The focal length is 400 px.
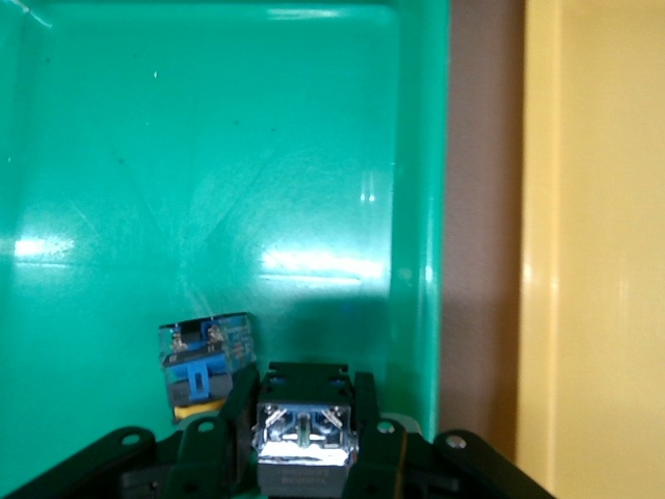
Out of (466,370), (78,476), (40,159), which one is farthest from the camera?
(40,159)

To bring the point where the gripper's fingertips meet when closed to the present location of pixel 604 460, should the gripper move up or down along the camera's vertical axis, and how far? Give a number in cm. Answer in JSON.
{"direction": "down", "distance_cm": 3.7}

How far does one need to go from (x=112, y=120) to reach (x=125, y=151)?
0.064 feet

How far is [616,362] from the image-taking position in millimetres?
189

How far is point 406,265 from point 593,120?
122 millimetres

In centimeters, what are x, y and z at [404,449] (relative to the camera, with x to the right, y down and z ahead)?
(1.9, 5.3, 10.7)

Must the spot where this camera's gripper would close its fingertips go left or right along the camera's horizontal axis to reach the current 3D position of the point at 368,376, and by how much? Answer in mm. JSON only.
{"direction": "right", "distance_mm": 23}

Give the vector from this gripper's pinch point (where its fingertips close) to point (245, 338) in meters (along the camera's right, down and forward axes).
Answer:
(-0.030, -0.020, 0.020)

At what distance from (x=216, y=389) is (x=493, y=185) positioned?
16.1cm

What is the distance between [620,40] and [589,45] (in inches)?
0.61

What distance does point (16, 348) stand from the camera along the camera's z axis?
0.682 feet

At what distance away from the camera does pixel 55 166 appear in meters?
0.22

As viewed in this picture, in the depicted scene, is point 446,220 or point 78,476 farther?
point 446,220

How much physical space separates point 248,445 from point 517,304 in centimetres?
13.7

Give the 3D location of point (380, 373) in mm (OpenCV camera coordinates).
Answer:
(22, 60, 195)

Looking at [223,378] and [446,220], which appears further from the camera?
[446,220]

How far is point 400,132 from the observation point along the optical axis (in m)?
0.20

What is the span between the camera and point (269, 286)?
0.666 ft

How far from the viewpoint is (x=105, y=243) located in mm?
210

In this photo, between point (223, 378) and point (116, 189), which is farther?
point (116, 189)

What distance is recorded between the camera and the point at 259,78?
0.21 metres

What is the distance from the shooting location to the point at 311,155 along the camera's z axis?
0.21 meters

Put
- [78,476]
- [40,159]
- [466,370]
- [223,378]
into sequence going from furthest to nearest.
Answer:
[40,159] → [466,370] → [223,378] → [78,476]

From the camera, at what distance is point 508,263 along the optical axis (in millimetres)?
198

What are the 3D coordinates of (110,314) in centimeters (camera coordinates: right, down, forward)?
(-11.6, 3.3, 20.7)

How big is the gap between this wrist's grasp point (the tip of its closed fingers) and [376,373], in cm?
4.4

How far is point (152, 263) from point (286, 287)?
7.1cm
